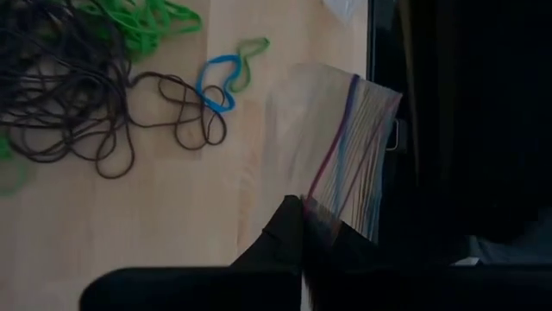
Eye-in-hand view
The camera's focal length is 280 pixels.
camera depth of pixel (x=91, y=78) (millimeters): 212
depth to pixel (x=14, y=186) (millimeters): 191
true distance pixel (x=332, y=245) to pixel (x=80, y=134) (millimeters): 222
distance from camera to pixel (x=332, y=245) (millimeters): 67
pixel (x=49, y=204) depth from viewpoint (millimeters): 202
